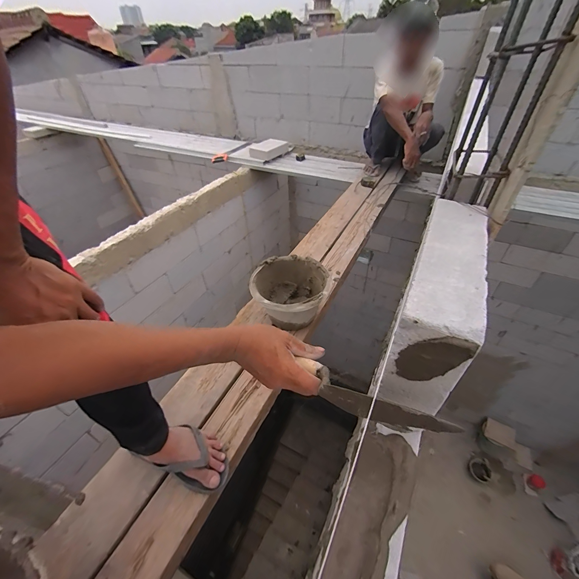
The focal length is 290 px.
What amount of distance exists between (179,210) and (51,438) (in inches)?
61.51

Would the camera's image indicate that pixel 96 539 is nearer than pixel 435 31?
Yes

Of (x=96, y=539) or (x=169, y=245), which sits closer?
(x=96, y=539)

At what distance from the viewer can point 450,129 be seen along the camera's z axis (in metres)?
2.30

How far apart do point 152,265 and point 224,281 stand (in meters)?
0.73

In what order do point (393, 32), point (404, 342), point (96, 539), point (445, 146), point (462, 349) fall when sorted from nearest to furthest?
point (462, 349), point (404, 342), point (96, 539), point (393, 32), point (445, 146)

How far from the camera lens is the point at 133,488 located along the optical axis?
663mm

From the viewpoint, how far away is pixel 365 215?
5.085 ft

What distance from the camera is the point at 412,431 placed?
0.40m

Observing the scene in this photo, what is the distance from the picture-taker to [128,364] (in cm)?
31.5

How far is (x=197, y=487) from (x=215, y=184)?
6.794ft

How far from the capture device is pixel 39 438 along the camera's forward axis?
1.61m

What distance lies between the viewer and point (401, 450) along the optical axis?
377 millimetres

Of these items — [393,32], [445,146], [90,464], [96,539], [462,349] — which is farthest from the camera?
[445,146]

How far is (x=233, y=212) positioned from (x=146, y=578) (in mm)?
2304

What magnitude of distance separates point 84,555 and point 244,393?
44.4cm

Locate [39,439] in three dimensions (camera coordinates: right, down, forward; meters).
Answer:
(-1.398, 0.839, 1.617)

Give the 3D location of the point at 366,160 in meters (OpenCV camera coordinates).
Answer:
(0.697, -1.170, 2.626)

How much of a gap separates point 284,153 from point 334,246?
1.63 m

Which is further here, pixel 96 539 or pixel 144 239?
pixel 144 239

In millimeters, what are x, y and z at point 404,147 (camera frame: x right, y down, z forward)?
(648, -799, 1630)

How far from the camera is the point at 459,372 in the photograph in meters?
0.29

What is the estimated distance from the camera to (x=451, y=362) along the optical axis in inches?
11.35
